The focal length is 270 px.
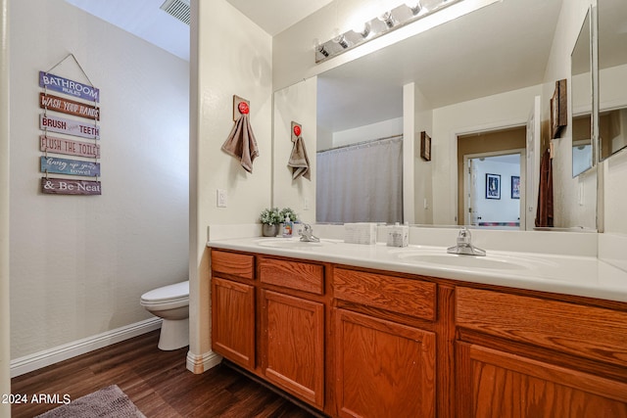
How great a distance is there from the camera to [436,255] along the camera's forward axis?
3.92 feet

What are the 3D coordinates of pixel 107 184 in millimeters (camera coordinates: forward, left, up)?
(2037, 1569, 186)

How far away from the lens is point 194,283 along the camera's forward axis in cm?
171

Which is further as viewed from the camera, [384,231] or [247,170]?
[247,170]

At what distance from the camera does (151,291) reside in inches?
82.4

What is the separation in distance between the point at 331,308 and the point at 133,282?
73.5 inches

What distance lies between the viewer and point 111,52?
2.05 meters

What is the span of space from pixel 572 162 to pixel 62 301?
3000mm

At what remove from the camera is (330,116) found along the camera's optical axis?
187 cm

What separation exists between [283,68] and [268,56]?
7.2 inches

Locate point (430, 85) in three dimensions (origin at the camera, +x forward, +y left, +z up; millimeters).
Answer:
(1476, -645, 680)

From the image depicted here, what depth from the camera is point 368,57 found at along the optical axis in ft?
5.58

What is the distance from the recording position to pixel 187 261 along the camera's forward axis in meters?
2.58

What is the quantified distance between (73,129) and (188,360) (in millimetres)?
1763

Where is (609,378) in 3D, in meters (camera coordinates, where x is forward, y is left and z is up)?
(0.64, -0.71, -0.41)

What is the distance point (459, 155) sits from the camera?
1381 mm

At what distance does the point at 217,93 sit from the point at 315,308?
1502mm

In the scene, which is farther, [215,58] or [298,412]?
[215,58]

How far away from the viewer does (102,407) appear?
1.35 m

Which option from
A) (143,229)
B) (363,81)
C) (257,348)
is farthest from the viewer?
(143,229)

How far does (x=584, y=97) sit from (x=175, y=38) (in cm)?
278

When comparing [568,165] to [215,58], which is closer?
[568,165]

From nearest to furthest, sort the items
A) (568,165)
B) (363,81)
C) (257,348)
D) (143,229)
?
(568,165) → (257,348) → (363,81) → (143,229)
